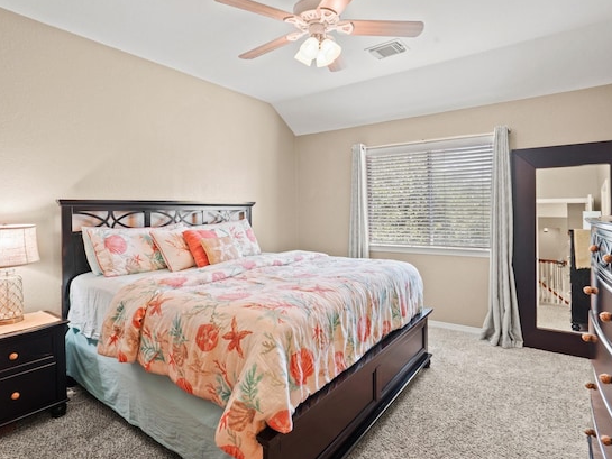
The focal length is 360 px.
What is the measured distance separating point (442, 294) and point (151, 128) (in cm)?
359

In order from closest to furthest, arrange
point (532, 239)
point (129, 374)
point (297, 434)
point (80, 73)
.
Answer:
point (297, 434), point (129, 374), point (80, 73), point (532, 239)

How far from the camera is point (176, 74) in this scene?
3.63 meters

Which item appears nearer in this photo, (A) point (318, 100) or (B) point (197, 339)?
(B) point (197, 339)

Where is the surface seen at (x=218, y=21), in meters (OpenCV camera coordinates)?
(-0.66, -1.57, 2.70)

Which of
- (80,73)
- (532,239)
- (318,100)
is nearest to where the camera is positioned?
(80,73)

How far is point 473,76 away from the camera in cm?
352

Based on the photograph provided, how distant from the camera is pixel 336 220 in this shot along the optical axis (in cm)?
490

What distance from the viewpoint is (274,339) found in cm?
150

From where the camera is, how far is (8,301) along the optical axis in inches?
91.5

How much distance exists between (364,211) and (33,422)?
3.67 metres

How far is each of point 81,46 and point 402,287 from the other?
10.6ft

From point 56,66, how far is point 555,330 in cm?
489

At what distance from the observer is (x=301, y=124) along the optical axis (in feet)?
16.3

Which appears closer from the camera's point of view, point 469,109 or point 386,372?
point 386,372

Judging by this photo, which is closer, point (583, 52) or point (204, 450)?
point (204, 450)

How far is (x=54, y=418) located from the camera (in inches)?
91.3

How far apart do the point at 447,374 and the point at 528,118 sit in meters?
2.57

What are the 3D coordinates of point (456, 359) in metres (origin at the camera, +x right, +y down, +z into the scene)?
(1.34, 1.16, 3.25)

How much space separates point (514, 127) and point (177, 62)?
3388 millimetres

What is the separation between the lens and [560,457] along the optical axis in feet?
6.48

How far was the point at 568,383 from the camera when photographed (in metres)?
2.82

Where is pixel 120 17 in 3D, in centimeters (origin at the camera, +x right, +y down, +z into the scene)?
(-138, -158, 264)
